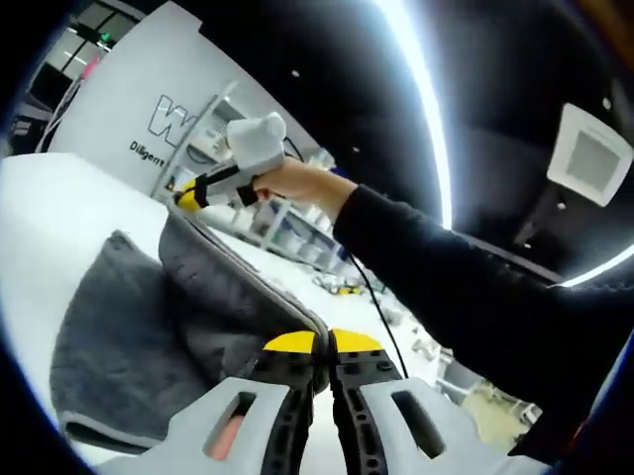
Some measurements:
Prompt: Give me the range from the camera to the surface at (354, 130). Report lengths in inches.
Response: around 114.3 in

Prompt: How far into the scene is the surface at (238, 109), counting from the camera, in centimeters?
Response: around 180.7 cm

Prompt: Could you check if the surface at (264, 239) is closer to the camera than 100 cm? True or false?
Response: false

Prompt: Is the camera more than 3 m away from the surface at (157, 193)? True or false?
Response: false

